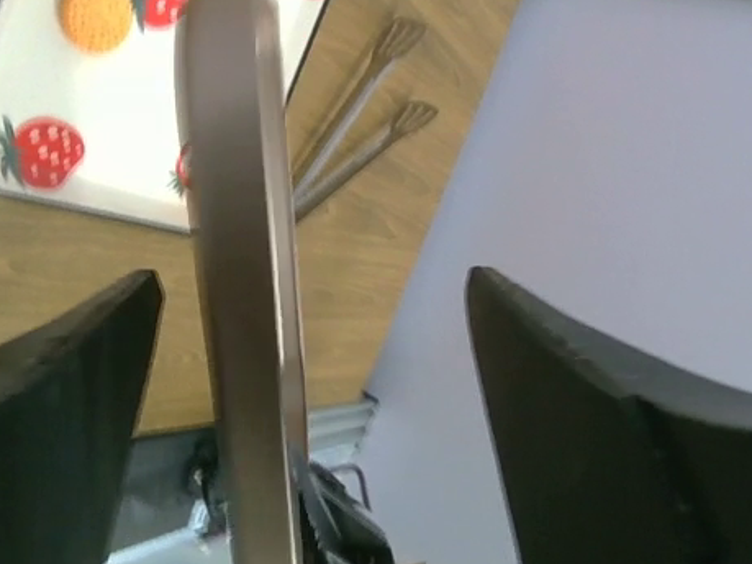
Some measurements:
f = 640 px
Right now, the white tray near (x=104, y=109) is 32.6 cm from the gripper tips.
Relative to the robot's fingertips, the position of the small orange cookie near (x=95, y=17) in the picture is higher.
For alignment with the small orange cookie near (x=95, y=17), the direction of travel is left.
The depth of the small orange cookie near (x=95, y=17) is 39.1 cm.
